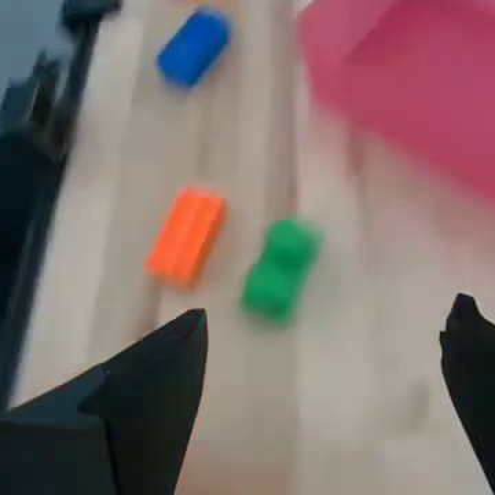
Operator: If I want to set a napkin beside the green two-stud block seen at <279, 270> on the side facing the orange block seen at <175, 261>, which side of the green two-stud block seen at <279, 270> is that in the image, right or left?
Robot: left
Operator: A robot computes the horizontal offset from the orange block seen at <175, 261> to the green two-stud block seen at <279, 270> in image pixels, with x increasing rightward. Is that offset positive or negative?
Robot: positive
